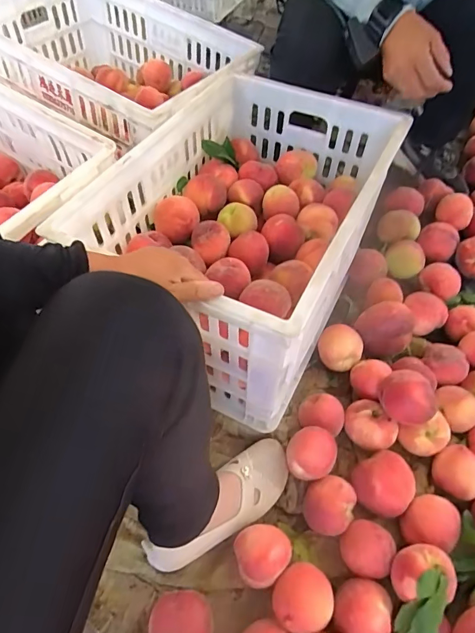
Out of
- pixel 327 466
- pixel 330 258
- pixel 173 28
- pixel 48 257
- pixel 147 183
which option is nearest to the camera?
pixel 48 257

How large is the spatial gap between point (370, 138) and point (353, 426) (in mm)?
501

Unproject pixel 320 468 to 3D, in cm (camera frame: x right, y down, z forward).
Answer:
(11.8, 21.7, 57.4)

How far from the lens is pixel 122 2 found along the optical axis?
3.018ft

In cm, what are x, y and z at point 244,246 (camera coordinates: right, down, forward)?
(1.1, -11.1, 64.3)

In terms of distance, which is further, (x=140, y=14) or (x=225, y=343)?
(x=140, y=14)

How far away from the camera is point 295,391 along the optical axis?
2.358 ft

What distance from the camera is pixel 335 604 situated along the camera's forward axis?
0.511m

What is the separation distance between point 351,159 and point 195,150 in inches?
11.64

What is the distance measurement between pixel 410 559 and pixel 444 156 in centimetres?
89.0

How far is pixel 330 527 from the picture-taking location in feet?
1.841

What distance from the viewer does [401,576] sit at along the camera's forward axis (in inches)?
19.48

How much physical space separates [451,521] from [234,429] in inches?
13.10

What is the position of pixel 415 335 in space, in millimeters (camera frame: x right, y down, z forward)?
(334, 35, 754)

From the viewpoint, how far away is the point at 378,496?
1.861 ft

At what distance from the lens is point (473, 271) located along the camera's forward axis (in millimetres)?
828

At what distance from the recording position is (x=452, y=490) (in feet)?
1.933

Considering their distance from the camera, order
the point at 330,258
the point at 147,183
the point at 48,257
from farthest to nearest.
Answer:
the point at 147,183 > the point at 330,258 > the point at 48,257

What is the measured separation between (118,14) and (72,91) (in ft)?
1.232

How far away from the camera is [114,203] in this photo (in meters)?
0.588

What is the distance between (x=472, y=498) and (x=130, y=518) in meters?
0.504

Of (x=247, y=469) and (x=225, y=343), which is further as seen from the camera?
(x=247, y=469)

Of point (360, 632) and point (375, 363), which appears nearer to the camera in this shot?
point (360, 632)
